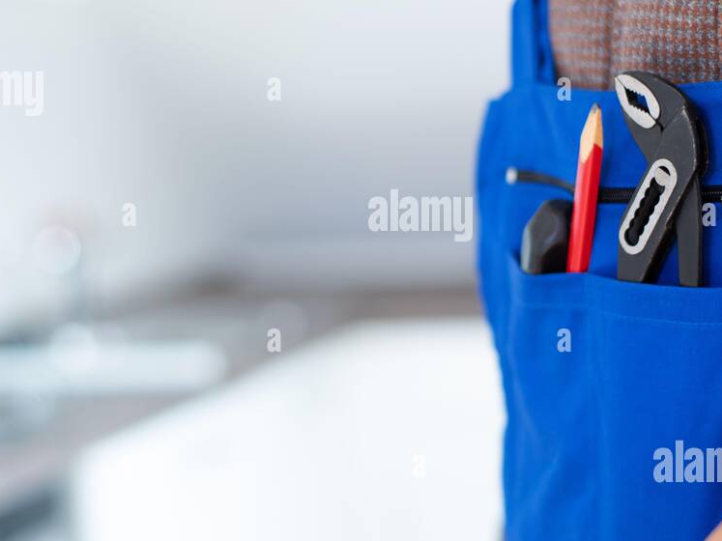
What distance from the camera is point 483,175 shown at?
2.81 ft

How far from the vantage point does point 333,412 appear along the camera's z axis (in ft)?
9.00

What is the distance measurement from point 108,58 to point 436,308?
3.44ft

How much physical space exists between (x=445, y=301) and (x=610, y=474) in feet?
7.93

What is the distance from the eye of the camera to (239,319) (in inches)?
110

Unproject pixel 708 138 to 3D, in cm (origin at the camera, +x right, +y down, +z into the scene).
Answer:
(19, -7, 62)

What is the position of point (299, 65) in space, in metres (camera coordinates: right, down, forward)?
(-0.15, -0.51, 2.78)

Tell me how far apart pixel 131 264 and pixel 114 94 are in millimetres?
453

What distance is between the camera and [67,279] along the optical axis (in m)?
2.58

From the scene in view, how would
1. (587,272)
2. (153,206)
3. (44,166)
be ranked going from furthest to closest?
(153,206) → (44,166) → (587,272)

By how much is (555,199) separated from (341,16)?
79.4 inches

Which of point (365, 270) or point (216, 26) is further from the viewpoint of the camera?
point (365, 270)

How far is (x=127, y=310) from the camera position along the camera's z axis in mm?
2922

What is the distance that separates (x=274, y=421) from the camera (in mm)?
2425

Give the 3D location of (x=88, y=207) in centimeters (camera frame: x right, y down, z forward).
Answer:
(-66, -15, 277)

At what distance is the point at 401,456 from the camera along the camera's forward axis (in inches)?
112

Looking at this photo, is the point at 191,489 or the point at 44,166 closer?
the point at 191,489

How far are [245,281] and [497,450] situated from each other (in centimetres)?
104

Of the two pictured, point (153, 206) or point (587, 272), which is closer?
point (587, 272)

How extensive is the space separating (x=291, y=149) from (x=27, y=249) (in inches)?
31.3

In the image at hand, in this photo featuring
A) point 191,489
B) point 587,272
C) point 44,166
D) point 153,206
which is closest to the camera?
point 587,272

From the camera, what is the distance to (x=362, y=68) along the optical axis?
109 inches

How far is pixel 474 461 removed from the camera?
2.76 meters
